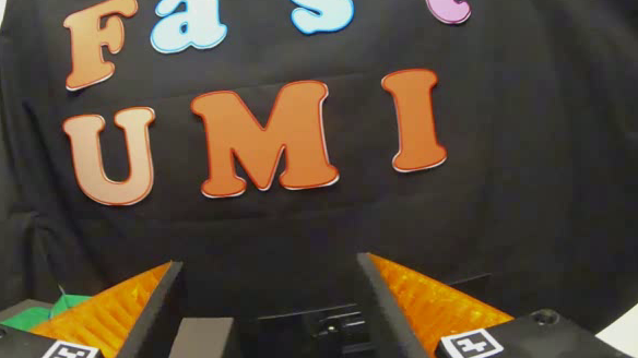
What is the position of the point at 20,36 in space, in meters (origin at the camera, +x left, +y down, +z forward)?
(1.099, -0.546, 0.839)

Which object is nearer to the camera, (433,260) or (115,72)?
(115,72)

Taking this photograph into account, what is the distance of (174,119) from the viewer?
38.24 inches

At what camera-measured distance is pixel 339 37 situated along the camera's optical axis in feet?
3.276

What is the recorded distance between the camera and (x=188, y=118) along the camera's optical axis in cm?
97.6

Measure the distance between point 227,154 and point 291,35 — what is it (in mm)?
458

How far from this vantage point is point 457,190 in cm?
110.2

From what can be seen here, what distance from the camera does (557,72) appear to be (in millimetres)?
1053

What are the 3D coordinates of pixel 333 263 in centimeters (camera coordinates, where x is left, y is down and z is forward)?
(-5.2, 30.6, 107.5)

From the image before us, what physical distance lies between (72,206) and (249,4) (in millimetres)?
973

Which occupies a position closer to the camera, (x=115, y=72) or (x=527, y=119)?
(x=115, y=72)

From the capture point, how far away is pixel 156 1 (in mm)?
920

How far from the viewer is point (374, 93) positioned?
1031mm

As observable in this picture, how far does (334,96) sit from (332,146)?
171 mm

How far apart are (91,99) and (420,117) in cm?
105.6

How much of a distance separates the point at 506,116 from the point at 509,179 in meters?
0.251

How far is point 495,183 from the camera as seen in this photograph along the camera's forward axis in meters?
1.114

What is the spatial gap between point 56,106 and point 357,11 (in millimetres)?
1080

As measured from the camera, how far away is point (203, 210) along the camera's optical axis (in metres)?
1.012

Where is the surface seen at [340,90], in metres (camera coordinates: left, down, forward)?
(-0.067, -0.299, 1.016)
